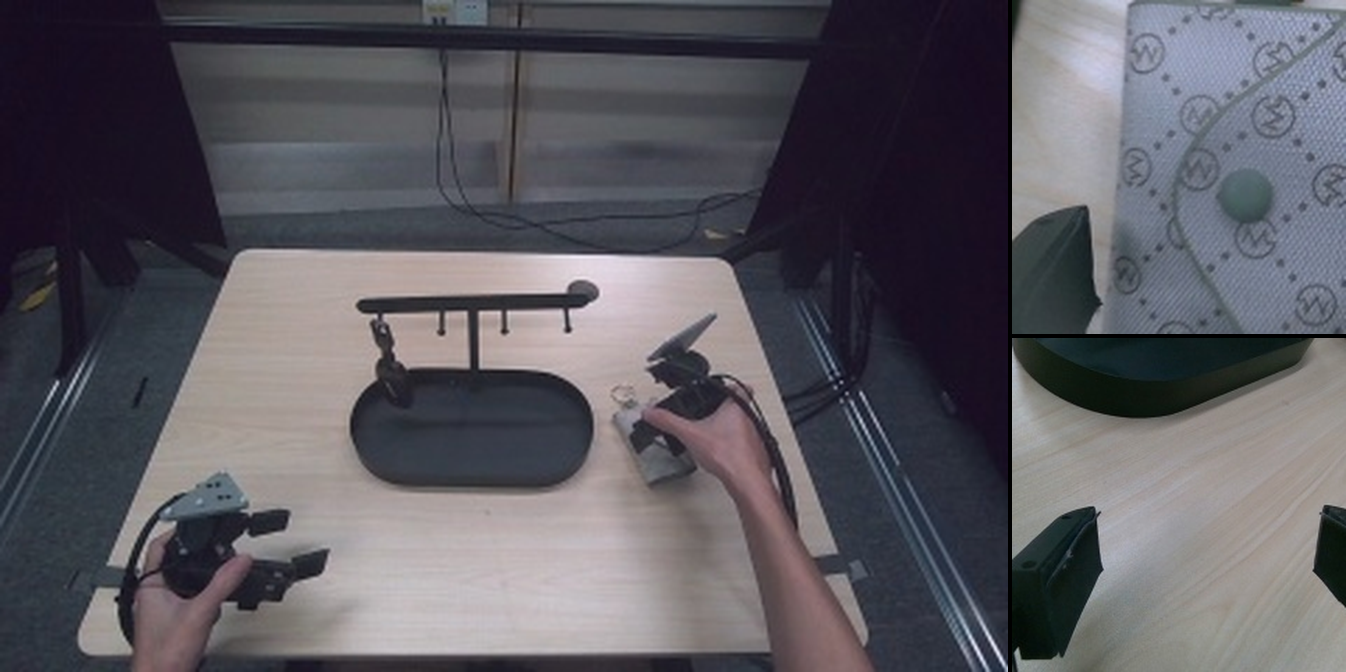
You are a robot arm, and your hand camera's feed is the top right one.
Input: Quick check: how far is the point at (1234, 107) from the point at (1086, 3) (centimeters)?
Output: Best guess: 5.6 cm.
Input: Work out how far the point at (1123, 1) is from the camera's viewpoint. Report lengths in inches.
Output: 4.9 in or so.
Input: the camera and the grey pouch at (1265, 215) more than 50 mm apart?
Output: Yes
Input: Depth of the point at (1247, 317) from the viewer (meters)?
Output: Estimated at 0.092 m.
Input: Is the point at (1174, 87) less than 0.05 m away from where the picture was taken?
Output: No
